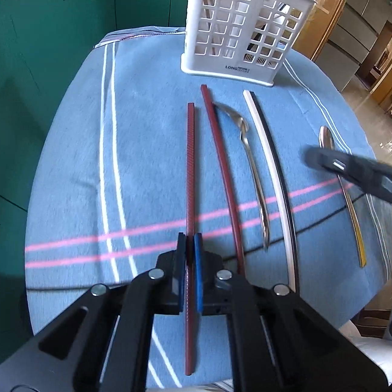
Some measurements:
The surface at column 167, row 81 vs the blue cloth near column 144, row 150: how much deeper into the scene is the first? Answer in mm. Digits only.
42
Between the surface at column 126, row 188 and the dark red chopstick near column 190, row 169, what's the distance? Answer in mm. Digits only.
55
Find which of the surface at column 163, row 240 and the surface at column 214, row 130 lies farther from the camera.
surface at column 214, row 130
need distance the white basket near column 237, row 39 to the blue cloth near column 144, row 150
Answer in mm. Digits only.
174
how far away is the surface at column 86, row 262 from the surface at column 214, row 130
Answer in mm. Digits only.
160
